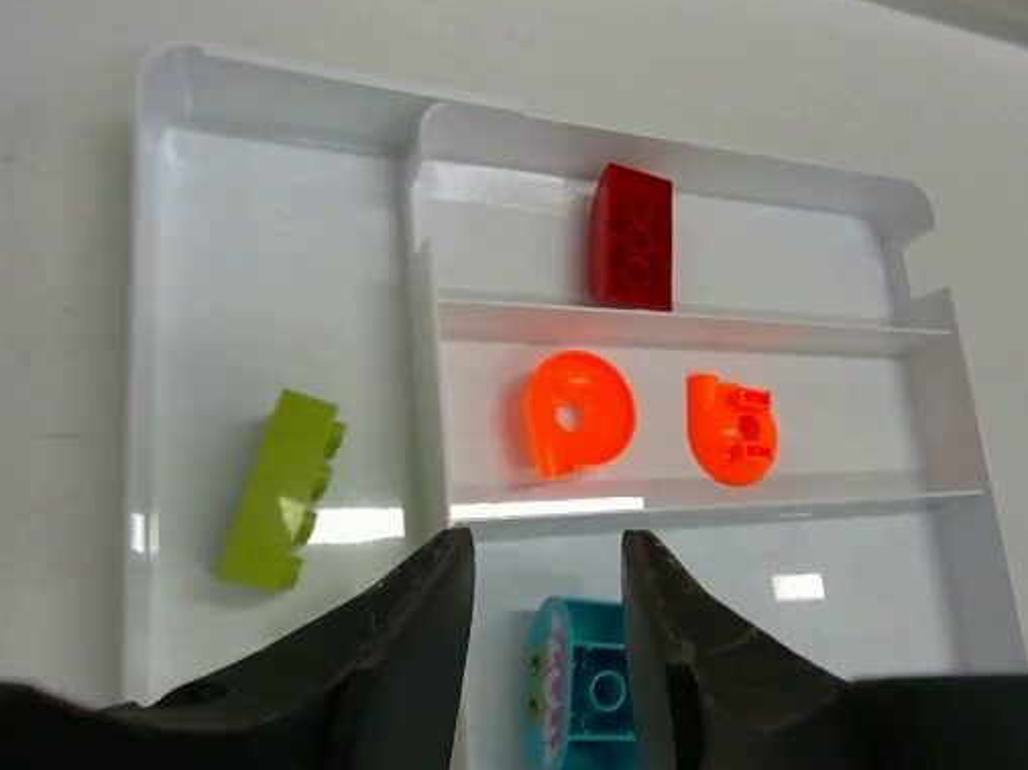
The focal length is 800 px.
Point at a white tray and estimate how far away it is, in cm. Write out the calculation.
Position in the image: (314, 204)
Opposite edges: (132, 397), (1004, 562)
Span in pixels = sqrt((1004 - 132)^2 + (562 - 397)^2) = 887 px
Actual span: about 37.0 cm
Distance = focal length * actual span / span in pixels = 800 * 37.0 / 887 = 33.4 cm
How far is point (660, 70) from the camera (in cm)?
39.6
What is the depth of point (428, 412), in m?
0.288
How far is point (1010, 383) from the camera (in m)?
0.450
